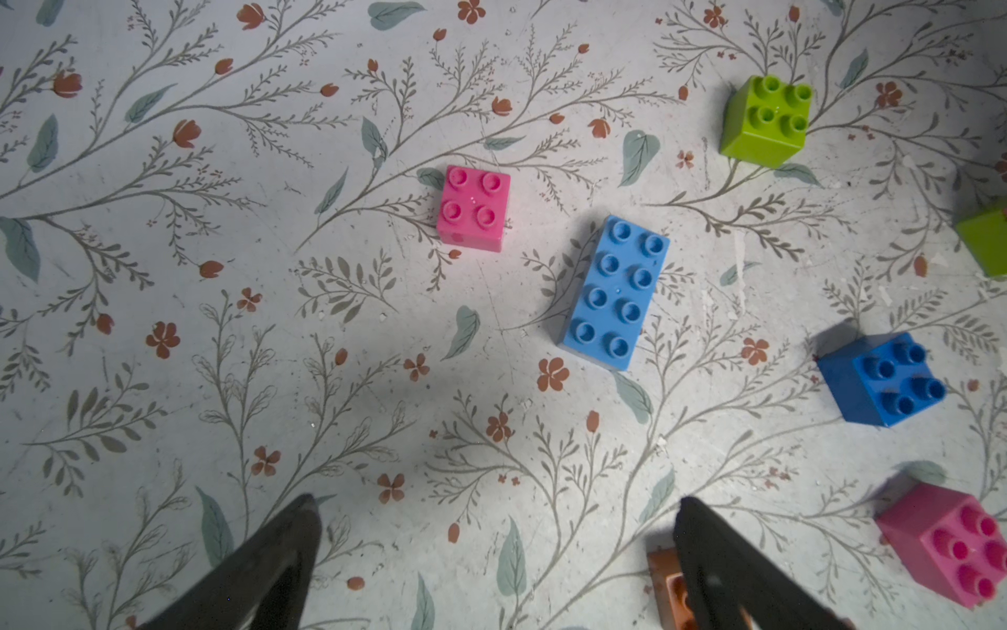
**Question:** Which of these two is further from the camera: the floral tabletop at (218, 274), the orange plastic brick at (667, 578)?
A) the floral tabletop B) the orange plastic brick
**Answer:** A

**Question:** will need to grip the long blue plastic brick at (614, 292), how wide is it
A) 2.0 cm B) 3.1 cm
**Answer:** B

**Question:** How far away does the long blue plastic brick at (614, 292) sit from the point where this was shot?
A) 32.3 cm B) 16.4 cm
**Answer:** B

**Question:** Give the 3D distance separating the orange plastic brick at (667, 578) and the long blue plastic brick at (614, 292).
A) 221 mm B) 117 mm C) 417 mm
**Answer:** B

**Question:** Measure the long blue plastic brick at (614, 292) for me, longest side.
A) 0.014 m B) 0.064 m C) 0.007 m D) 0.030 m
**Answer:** B

